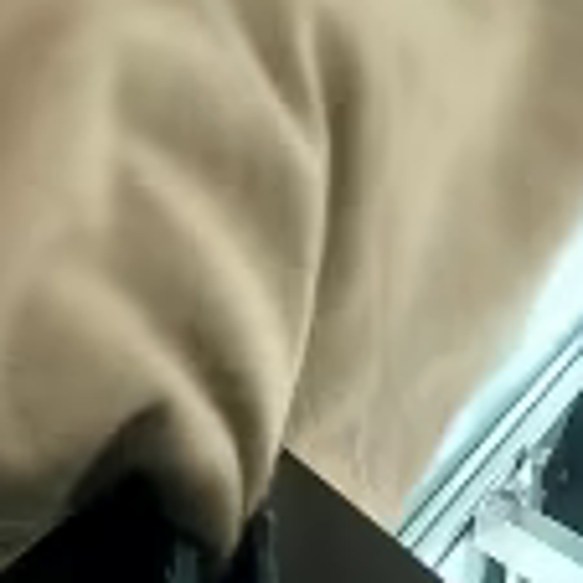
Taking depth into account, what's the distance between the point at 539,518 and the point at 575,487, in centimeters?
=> Estimated: 5.3cm.
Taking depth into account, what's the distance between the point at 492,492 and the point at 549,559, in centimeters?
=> Estimated: 3.6cm.
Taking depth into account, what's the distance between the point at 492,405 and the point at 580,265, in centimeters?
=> Estimated: 10.3cm.
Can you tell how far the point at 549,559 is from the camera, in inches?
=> 19.1in or so.
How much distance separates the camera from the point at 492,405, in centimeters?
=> It's 52.6cm away.
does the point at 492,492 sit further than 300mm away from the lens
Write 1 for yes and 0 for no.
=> 1
